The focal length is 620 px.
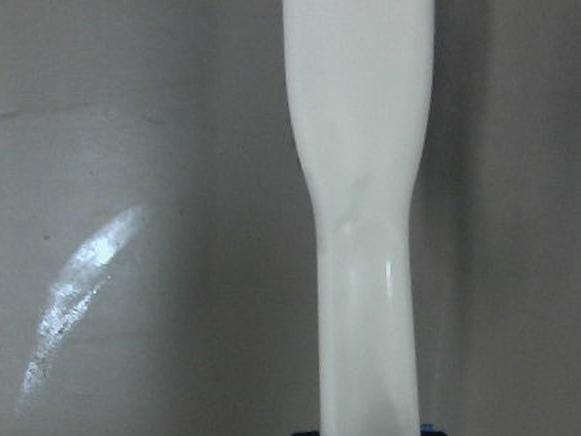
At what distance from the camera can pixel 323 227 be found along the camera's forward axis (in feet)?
0.519

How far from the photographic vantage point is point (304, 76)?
163mm

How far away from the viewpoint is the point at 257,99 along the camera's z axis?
0.879 feet

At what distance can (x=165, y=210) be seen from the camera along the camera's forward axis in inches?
10.81

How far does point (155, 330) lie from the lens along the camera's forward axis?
0.281 m

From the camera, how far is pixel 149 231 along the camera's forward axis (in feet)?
0.905

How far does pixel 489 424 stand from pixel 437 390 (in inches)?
1.20

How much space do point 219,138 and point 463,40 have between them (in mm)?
111

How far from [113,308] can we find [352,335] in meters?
0.163

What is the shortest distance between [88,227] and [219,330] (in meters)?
0.073

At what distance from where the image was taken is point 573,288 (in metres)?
0.272

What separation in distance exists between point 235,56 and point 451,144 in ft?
0.326

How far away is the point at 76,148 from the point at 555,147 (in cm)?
20.7

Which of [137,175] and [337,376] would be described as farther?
[137,175]

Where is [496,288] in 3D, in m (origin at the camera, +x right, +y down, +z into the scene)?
(0.093, 0.032, 0.273)

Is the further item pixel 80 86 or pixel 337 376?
pixel 80 86

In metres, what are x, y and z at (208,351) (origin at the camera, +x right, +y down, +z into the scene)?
(-0.037, 0.061, 0.281)

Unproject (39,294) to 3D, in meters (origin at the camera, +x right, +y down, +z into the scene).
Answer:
(-0.112, 0.034, 0.281)

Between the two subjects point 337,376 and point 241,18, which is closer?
point 337,376

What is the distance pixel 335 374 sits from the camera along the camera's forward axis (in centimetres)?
14.9

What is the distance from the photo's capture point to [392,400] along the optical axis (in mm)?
147
